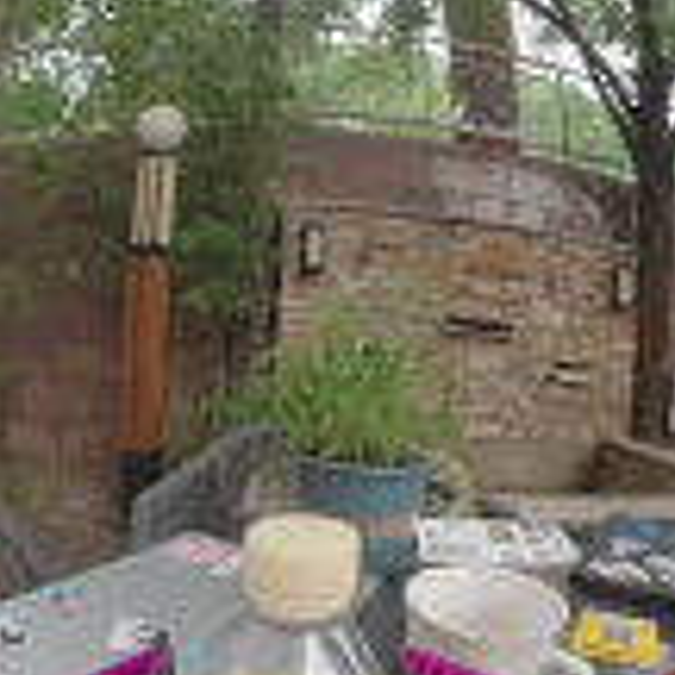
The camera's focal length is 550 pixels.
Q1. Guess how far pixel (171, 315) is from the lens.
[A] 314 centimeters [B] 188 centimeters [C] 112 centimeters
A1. A

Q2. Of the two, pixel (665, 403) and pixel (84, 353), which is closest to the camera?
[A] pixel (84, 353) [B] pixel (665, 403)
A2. A

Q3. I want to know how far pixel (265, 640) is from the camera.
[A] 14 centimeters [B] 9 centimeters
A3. A

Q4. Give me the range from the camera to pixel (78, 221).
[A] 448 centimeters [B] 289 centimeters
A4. B

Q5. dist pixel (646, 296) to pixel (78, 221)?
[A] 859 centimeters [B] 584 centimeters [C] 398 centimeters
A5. C

